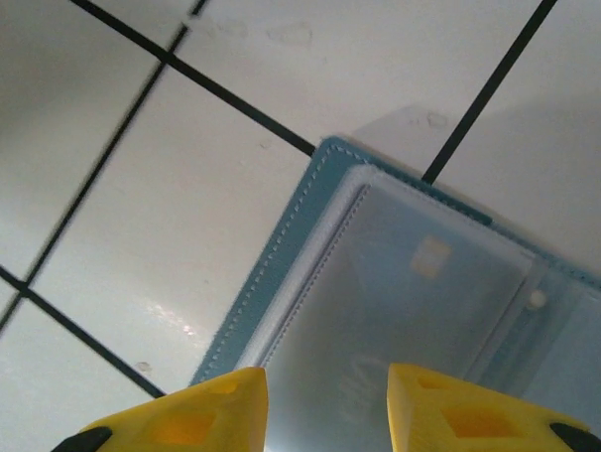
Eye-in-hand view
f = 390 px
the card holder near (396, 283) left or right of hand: right
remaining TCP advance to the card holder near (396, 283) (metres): 0.032
